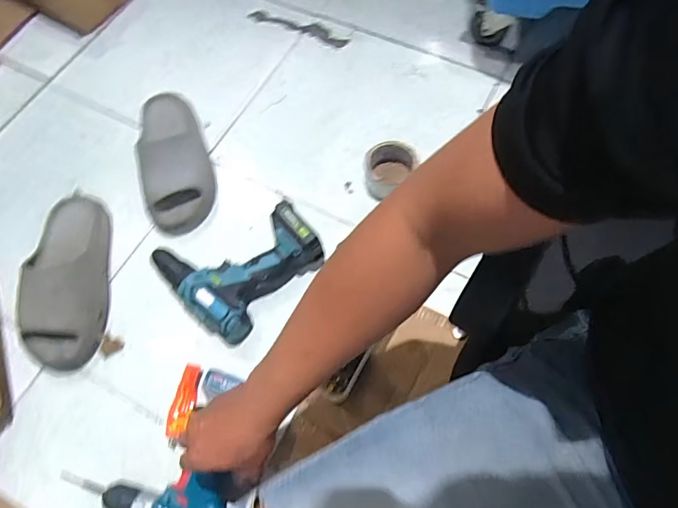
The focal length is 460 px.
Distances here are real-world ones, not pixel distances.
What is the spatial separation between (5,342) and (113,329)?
7.21 inches

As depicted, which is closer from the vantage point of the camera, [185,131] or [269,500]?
[269,500]

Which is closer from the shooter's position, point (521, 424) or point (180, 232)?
point (521, 424)

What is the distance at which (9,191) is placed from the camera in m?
0.81

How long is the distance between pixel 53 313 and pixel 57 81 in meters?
0.54

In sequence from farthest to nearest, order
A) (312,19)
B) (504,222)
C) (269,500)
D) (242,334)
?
(312,19), (242,334), (269,500), (504,222)

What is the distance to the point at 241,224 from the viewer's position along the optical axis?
78.7 cm

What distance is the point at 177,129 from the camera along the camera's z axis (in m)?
0.79

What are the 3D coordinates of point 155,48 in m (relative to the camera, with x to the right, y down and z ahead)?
(-0.381, -0.428, 0.961)

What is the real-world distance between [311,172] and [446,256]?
1.646 ft

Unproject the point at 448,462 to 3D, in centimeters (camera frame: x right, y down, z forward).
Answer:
(8.0, 15.3, 34.0)

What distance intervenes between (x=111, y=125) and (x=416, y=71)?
599 mm

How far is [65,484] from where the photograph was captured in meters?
0.63

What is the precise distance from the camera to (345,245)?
38.1 cm

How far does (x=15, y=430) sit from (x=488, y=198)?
2.430 feet

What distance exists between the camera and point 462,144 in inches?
12.29

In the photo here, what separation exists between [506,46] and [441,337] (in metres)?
0.60

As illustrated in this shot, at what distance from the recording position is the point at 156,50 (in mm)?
959

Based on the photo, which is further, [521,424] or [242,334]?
[242,334]

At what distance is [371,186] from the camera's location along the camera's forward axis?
0.77 meters

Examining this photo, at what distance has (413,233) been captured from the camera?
342 millimetres

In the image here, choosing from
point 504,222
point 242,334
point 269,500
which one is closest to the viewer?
point 504,222

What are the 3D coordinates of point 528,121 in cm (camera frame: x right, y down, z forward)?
(10.1, -7.1, 24.7)
